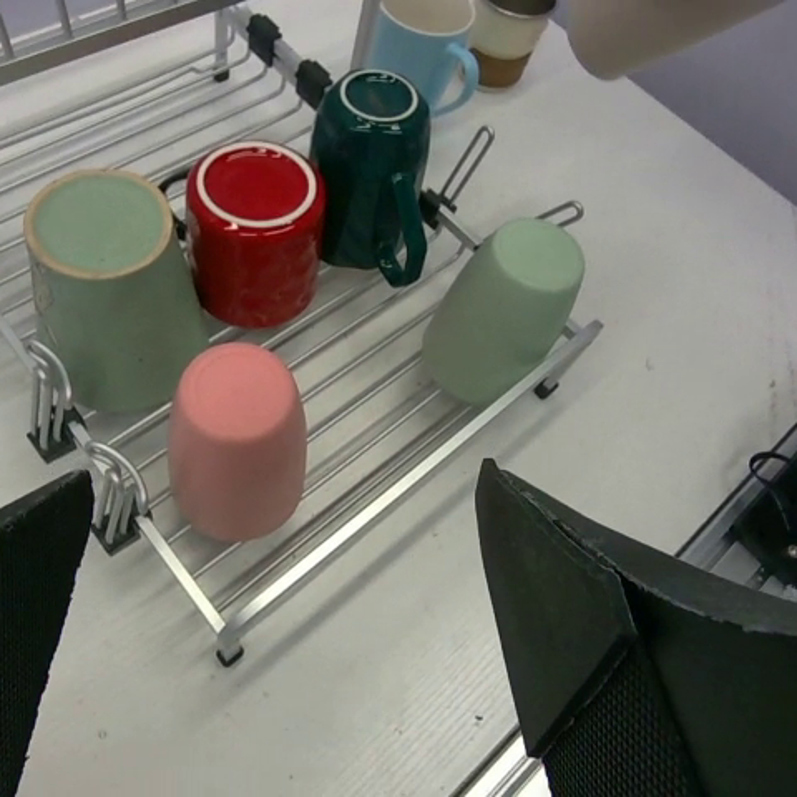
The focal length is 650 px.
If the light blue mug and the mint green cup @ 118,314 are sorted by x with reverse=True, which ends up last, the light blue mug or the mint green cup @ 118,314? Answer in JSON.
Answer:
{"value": "the mint green cup"}
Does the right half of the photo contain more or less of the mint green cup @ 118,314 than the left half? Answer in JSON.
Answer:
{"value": "less"}
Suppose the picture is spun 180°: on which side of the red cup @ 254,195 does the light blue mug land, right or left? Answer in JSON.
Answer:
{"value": "left"}
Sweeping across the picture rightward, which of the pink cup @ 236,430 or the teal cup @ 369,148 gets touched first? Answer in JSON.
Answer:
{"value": "the pink cup"}
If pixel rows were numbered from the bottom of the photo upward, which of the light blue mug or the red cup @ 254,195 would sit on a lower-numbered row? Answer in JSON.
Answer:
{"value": "the red cup"}
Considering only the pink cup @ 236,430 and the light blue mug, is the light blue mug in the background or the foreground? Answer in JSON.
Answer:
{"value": "the background"}
